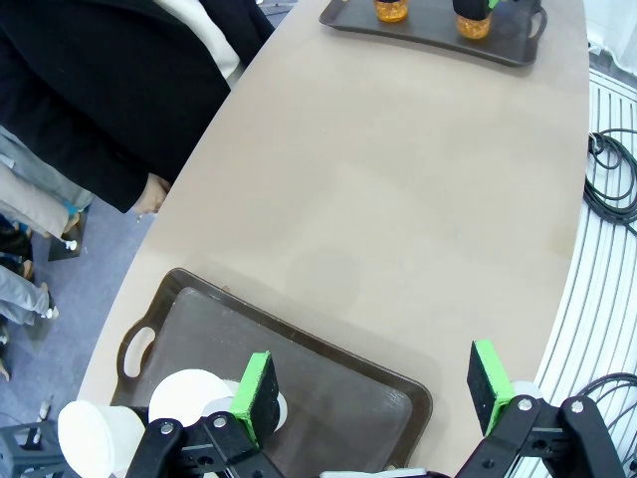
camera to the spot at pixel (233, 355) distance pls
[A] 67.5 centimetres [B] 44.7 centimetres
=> B
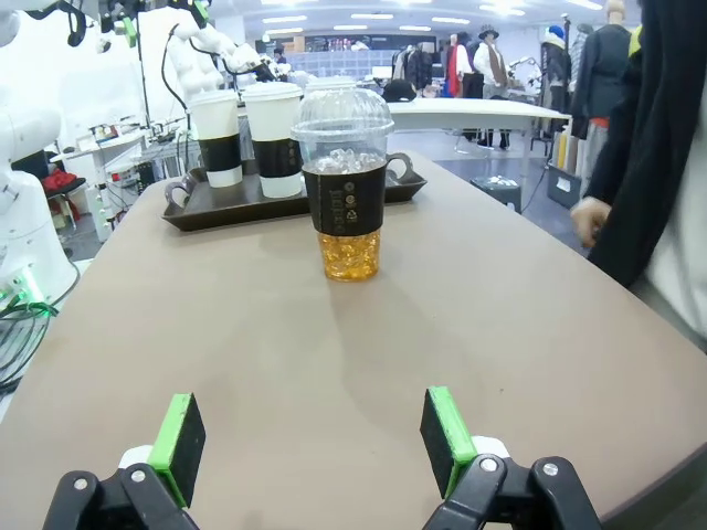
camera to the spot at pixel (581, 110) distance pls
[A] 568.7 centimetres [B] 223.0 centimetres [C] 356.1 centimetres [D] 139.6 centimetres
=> B
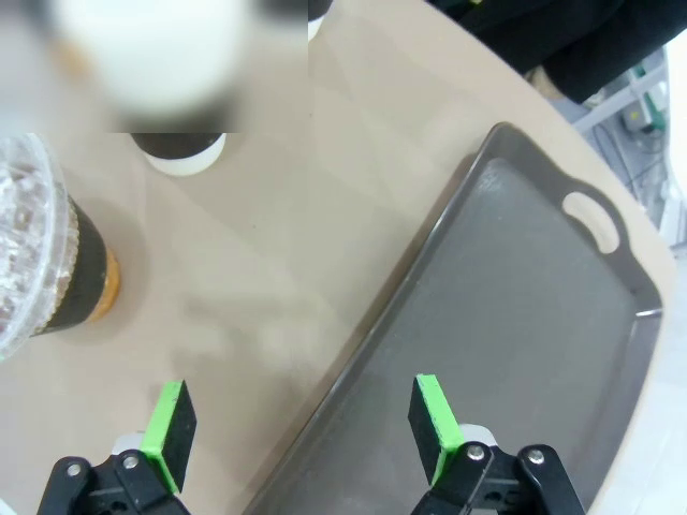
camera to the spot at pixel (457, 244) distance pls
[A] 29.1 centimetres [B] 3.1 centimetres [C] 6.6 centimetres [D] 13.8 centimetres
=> A
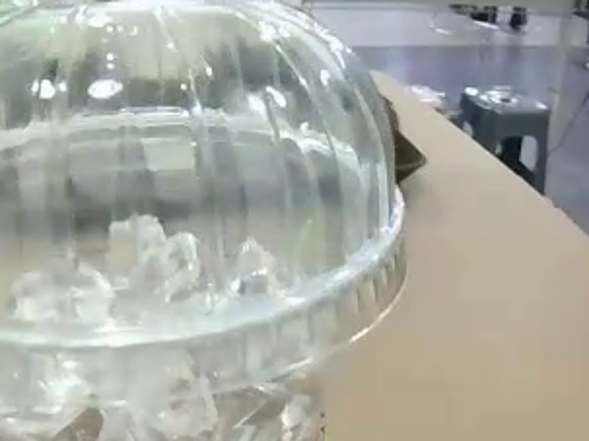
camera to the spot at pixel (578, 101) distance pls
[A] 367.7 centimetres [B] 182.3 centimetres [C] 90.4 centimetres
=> A
